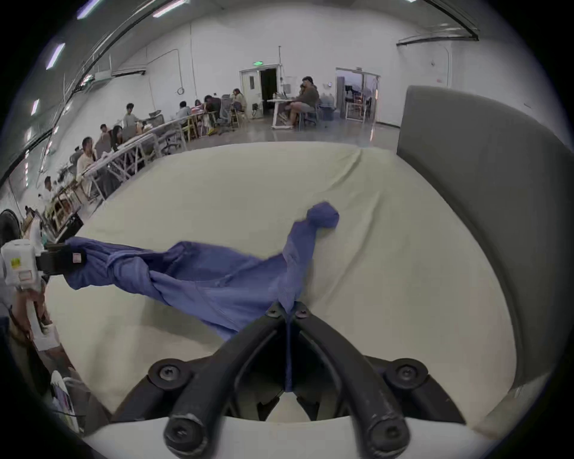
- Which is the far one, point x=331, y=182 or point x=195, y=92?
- Probably point x=195, y=92.
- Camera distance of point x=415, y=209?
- That's 0.48 meters.
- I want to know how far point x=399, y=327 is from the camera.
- It's 0.23 meters away.
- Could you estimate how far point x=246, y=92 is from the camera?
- That's 4.93 meters.
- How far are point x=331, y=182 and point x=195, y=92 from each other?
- Roughly 7.77 meters.
